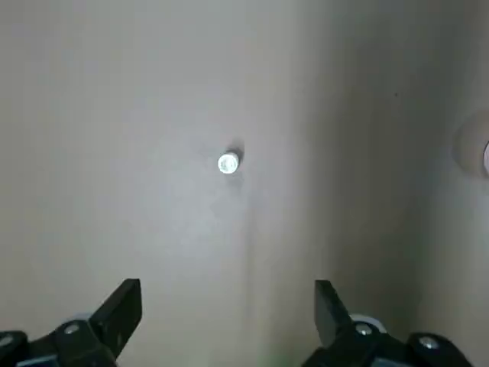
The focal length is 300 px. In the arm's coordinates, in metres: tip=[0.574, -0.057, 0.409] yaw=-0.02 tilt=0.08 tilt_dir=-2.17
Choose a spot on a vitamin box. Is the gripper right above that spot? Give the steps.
Vitamin box: at (227, 163)
Where the gripper would land: (254, 173)
Offset right in the picture ≈ -0.045 m
Offset up in the picture ≈ 0.024 m
Picture right, in the arm's axes = (cos(yaw), sin(yaw)) = (cos(-0.02), sin(-0.02)) = (1.000, -0.020)
Picture up, in the arm's axes = (-sin(yaw), cos(yaw)) = (0.020, 1.000)
Move = offset right × picture right + offset up × picture up = -0.045 × (1.000, -0.020) + 0.024 × (0.020, 1.000) = (-0.045, 0.025) m
Goal = tip + move = (0.574, -0.057) + (-0.045, 0.025) = (0.529, -0.032) m
Length of the move = √((-0.045)² + 0.025²) = 0.051 m
Lined up (within 0.02 m)? 0.051 ≥ 0.02, so no
